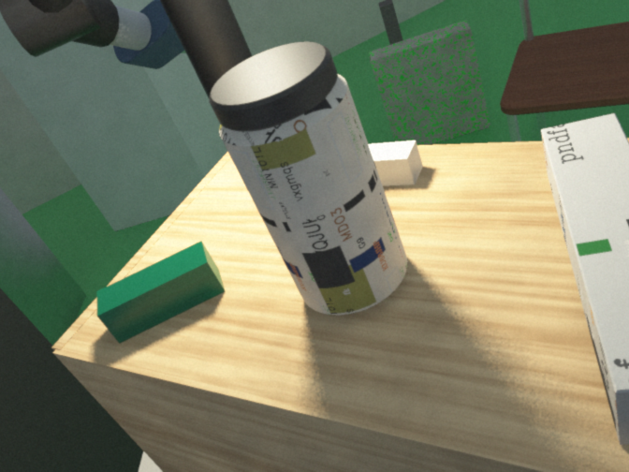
Looking at this photo, what's the depth of the jar located at x=312, y=175?
A: 11.9 inches B: 65.2 inches C: 37.0 inches D: 21.0 inches
A
how far the jar located at x=312, y=175 from the spot at pixel x=209, y=465
A: 10.6 inches B: 7.1 inches C: 15.9 inches
A
Now find how far the block located at x=159, y=292 is from the spot at pixel x=493, y=139.
A: 671.0 inches B: 168.6 inches C: 336.4 inches D: 84.5 inches
D
The spot at pixel x=279, y=381 closer than the spot at pixel x=165, y=471?
A: Yes B: No
A
I'd like to know which is nearer the camera: the block located at x=159, y=292 or the spot at pixel x=318, y=189.
A: the block located at x=159, y=292 B: the spot at pixel x=318, y=189
B
Using depth, how far is the spot at pixel x=153, y=126 from the spot at pixel x=72, y=142?
A: 8.4 inches B: 14.0 inches C: 23.4 inches
B
